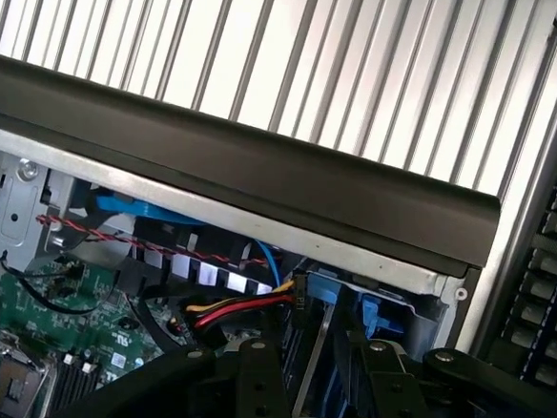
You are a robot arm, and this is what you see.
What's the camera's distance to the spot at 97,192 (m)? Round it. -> Roughly 0.21 metres from the viewpoint.
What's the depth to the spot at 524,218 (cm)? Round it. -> Close to 31 centimetres.
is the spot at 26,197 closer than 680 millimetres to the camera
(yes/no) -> yes
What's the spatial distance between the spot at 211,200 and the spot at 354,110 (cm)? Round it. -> Just about 21 centimetres.
